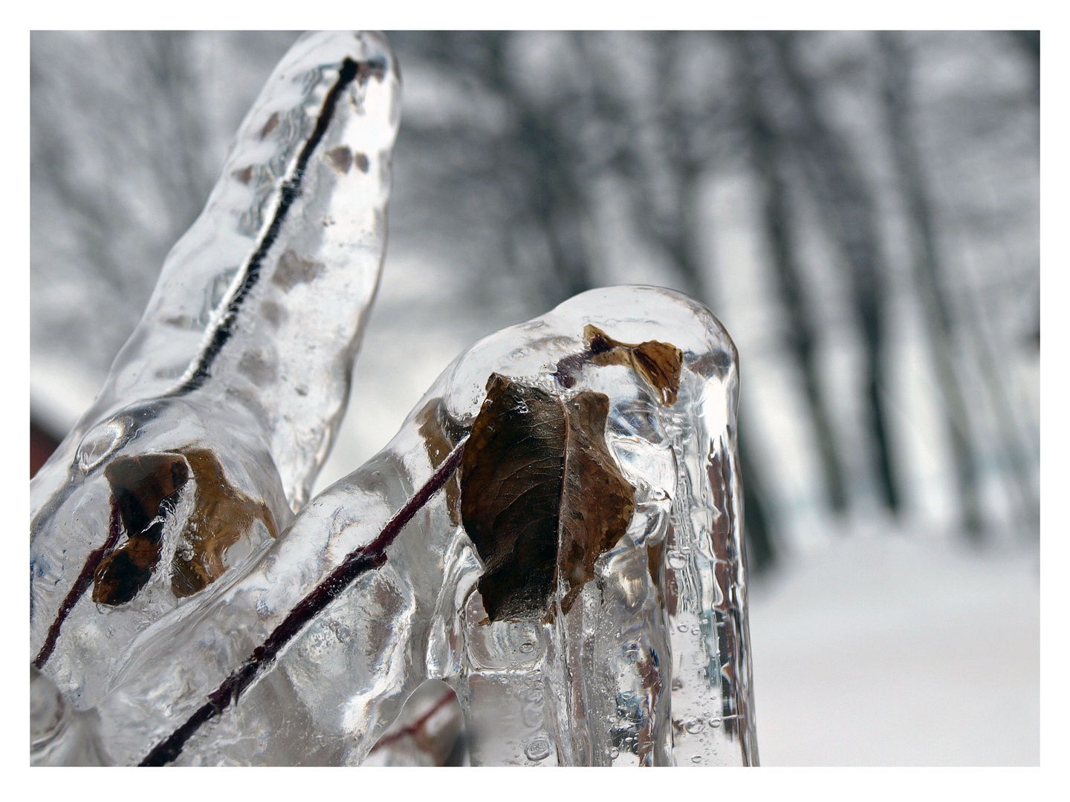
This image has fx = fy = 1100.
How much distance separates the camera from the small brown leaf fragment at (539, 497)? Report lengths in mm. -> 173 millimetres
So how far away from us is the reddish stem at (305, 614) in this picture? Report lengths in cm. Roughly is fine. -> 17 centimetres
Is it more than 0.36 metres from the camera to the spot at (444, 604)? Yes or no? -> no
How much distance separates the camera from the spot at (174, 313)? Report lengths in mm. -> 234 millimetres
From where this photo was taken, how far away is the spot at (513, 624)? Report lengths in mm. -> 176 millimetres
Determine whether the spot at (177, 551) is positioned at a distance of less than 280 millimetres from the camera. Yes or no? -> yes
